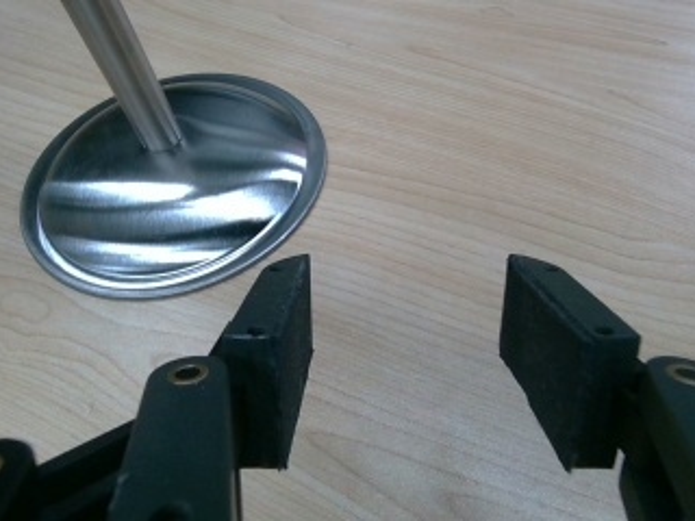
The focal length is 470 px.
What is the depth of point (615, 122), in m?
0.241
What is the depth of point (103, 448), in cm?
6.4
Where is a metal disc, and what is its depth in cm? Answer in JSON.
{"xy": [146, 222], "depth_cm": 21.0}
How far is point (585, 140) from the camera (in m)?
0.236
